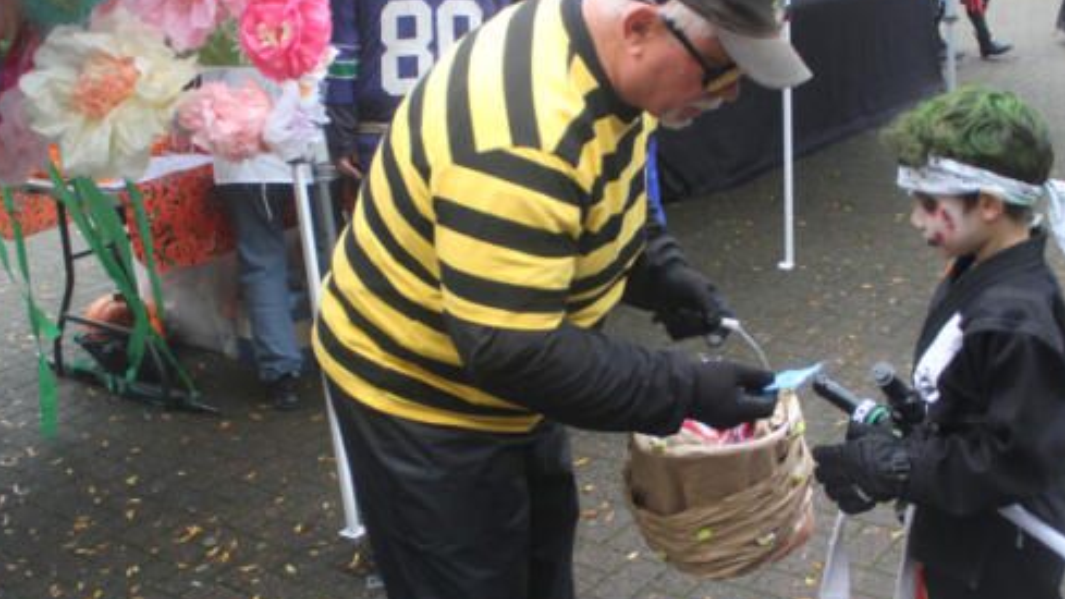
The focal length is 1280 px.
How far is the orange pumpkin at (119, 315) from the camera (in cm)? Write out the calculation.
Edges: (84, 310), (164, 326)
True size ≈ 35.8 cm
Size in pixels = √((164 - 84)² + (326 - 310)²) = 82 px
Distance = focal length × true size / size in pixels = 1280 × 35.8 / 82 = 558.8 cm
